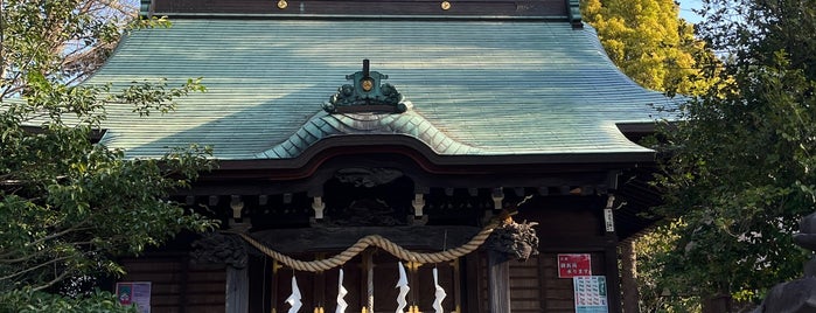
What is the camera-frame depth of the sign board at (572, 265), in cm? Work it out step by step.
Opposite edges: (557, 266), (591, 266)
Physical size across the view ≈ 38.0 cm
Size in the image = 591 − 557 = 34 px
Focal length ≈ 750 px
Depth = focal length × physical size ÷ size in the image = 750 × 38.0 ÷ 34 = 838.2 cm
